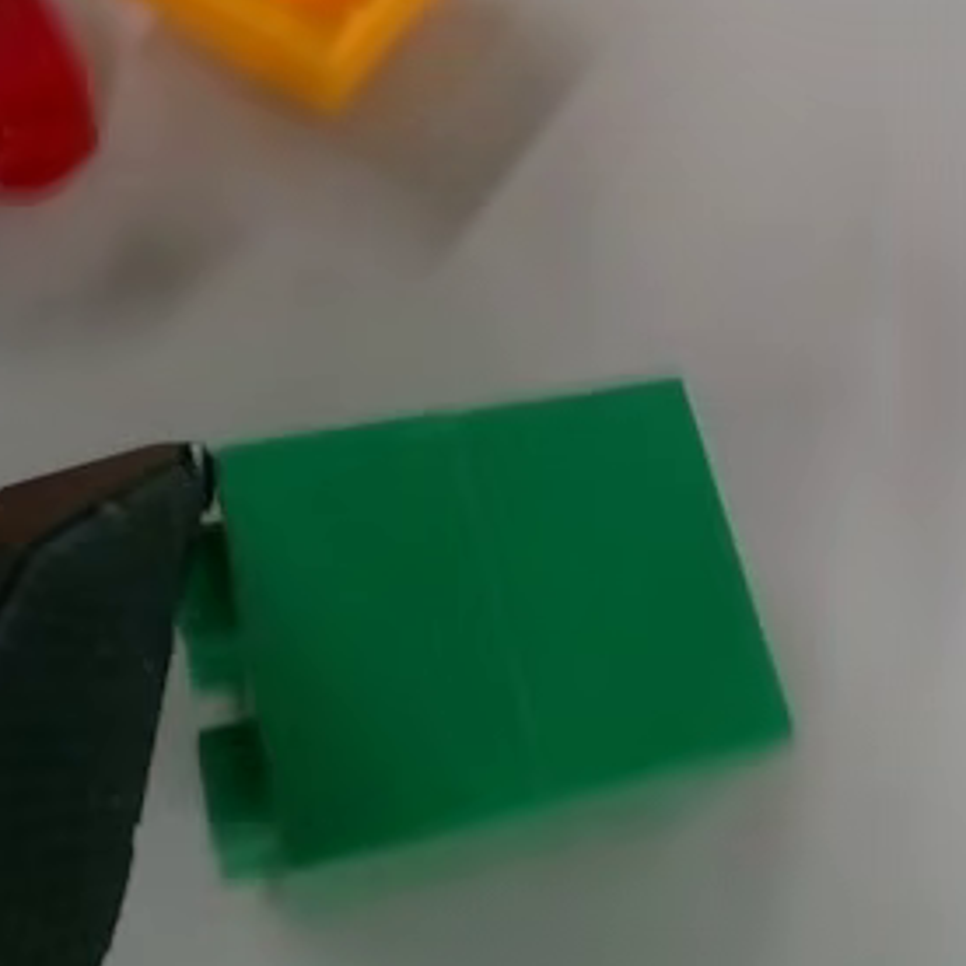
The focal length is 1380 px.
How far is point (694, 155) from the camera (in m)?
0.164
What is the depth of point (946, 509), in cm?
15.0
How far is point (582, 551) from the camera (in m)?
0.112
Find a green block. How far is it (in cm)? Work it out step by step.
Pixel: (474, 617)
Opposite edges: (192, 672), (738, 563)
Apparent size = sqrt((738 - 192)**2 + (672 - 563)**2) = 557 px
True size ~ 4.5 cm
Distance = focal length * true size / apparent size = 1380 * 4.5 / 557 = 11.1 cm
